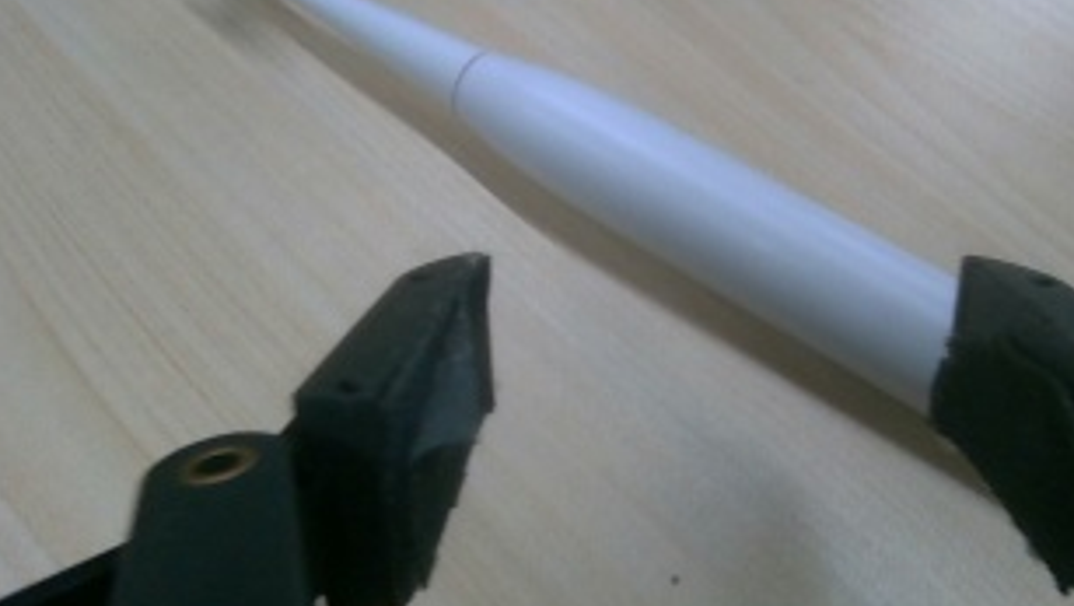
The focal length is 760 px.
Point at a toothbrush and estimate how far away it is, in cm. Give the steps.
Position in the image: (680, 194)
Endpoints: (542, 187), (596, 93)
Span in the image = sqrt((596 - 542)^2 + (187 - 93)^2) = 108 px
Actual span ≈ 2.3 cm
Distance = focal length * actual span / span in the image = 760 * 2.3 / 108 = 16.2 cm
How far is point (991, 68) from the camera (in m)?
0.203
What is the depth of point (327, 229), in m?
0.163
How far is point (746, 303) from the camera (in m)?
0.155
